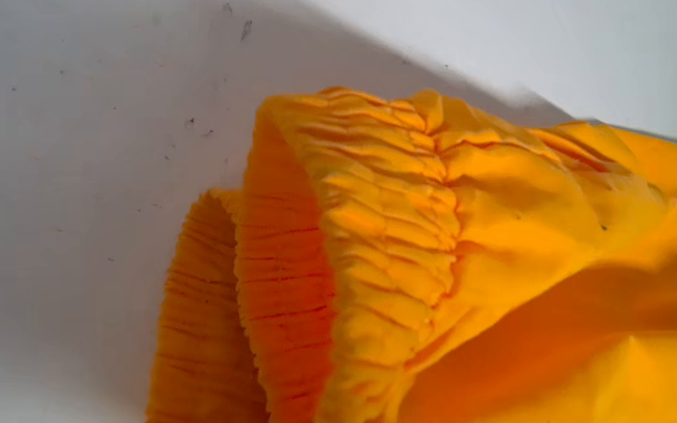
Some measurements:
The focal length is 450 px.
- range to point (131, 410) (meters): 0.154
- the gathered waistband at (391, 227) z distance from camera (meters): 0.116
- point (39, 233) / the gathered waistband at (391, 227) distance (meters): 0.111
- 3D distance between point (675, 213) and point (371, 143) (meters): 0.267
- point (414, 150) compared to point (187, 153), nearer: point (414, 150)
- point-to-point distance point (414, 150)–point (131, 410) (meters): 0.125
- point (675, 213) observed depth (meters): 0.298
